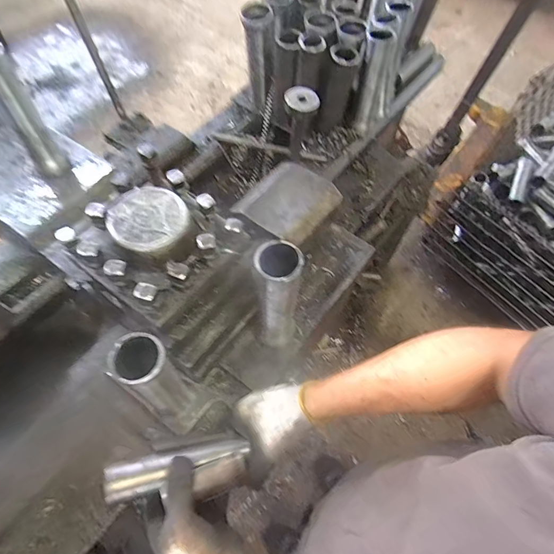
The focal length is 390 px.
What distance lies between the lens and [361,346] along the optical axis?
4.843 ft

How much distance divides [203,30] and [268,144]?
1.98 meters

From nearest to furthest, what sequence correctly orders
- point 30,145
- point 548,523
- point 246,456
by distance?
1. point 548,523
2. point 246,456
3. point 30,145

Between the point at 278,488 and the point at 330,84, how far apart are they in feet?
3.85

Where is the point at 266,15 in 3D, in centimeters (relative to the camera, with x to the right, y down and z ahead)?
(-1.8, -46.7, 72.2)

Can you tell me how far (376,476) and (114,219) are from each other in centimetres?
37.3

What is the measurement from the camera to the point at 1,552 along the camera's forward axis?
503 millimetres

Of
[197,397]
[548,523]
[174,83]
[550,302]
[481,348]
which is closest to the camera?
[548,523]

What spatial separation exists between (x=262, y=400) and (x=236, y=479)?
92 millimetres

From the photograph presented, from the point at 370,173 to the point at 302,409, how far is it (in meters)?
0.62

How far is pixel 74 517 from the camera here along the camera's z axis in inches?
21.35

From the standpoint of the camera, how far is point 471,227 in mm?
1368

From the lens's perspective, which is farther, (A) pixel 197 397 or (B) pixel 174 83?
(B) pixel 174 83

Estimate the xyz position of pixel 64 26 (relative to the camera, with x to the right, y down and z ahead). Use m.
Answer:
(-1.204, -1.420, 2.294)

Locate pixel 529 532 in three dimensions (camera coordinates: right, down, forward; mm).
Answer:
(130, 131, 194)

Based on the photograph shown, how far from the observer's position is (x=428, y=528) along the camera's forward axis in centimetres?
26.2

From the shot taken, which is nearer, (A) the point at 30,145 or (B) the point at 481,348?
(B) the point at 481,348

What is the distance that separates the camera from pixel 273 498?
1234mm

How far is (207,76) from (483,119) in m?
1.43

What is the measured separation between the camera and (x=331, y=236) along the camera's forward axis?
683 mm

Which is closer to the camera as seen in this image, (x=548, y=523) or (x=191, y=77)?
(x=548, y=523)

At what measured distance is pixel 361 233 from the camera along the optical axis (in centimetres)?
106.9

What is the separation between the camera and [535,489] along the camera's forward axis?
21.2 cm
